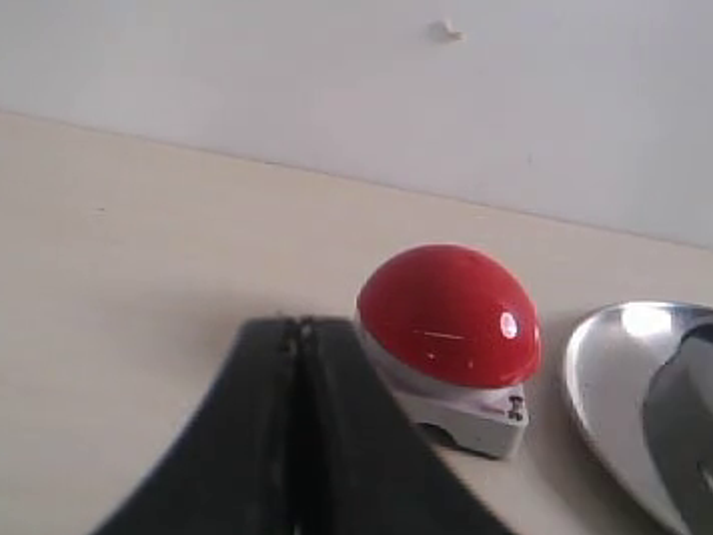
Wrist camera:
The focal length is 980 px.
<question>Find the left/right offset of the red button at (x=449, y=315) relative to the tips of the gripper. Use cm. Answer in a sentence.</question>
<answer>The sideways correction needed to align the end effector with the red button at (x=449, y=315) is 7 cm right.</answer>
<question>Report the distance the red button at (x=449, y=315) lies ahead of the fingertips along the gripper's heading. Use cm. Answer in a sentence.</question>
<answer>Along where the gripper points, the separation between its tips and the red button at (x=449, y=315) is 29 cm.</answer>
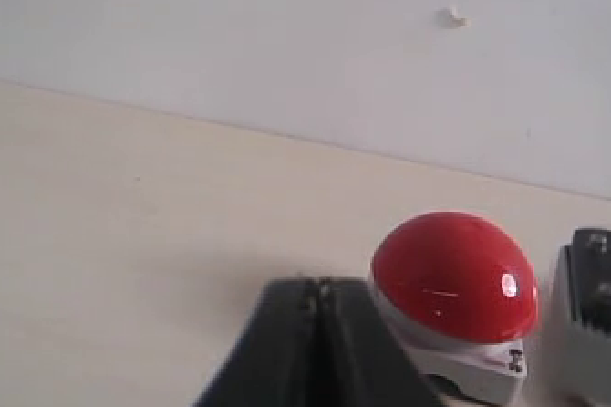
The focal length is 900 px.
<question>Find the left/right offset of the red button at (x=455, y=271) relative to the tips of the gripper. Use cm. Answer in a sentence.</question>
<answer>The sideways correction needed to align the end effector with the red button at (x=455, y=271) is 7 cm right.</answer>
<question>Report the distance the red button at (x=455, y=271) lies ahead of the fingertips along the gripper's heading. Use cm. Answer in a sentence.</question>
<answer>Along where the gripper points, the separation between its tips and the red button at (x=455, y=271) is 29 cm.</answer>
